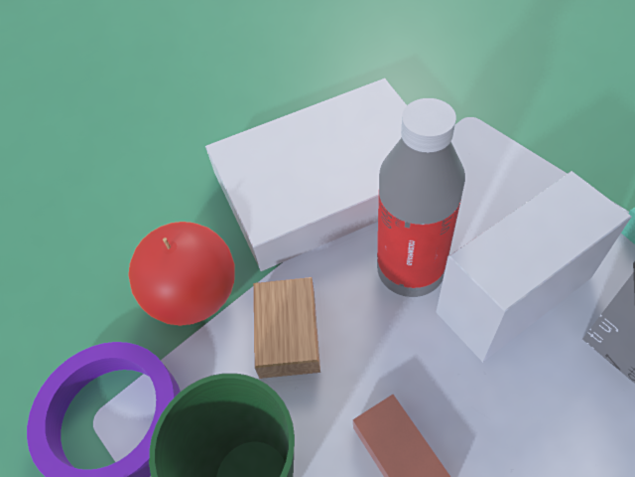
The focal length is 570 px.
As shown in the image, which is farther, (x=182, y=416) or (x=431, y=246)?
(x=431, y=246)

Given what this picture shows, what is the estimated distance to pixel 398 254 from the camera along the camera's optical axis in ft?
1.31

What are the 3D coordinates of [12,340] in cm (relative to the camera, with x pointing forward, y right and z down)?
(45.0, -24.2, 8.1)

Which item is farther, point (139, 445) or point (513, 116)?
point (513, 116)

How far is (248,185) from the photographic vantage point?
18.47 inches

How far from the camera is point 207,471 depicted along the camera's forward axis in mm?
363

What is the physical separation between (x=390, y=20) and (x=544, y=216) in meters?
0.35

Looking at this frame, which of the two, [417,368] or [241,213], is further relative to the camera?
[241,213]

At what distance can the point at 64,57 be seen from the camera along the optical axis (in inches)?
25.37

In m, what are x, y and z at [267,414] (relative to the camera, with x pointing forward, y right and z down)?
(0.341, -0.030, 0.106)

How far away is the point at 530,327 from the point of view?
1.384ft

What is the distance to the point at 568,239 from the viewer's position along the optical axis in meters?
0.36

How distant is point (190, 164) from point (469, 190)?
0.848 feet

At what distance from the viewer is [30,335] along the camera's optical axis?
0.45 m

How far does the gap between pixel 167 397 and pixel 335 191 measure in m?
0.20

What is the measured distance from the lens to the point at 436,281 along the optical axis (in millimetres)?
433

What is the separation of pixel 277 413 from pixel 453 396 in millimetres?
141

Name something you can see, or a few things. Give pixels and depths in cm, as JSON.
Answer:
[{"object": "bottle", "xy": [419, 200], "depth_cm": 34.4}, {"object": "box", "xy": [310, 172], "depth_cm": 47.2}, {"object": "block", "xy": [285, 328], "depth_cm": 41.0}]
